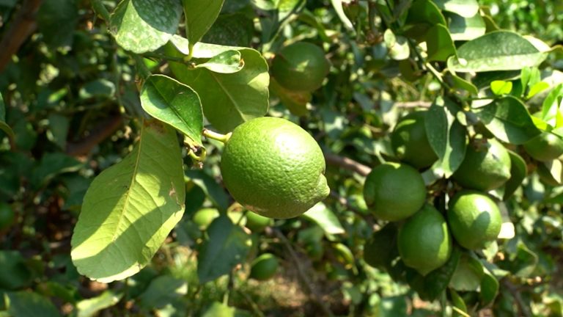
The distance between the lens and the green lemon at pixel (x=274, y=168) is 445 mm.
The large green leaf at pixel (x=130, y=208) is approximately 50 mm in width.
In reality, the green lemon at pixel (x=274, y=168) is 53 mm wide.
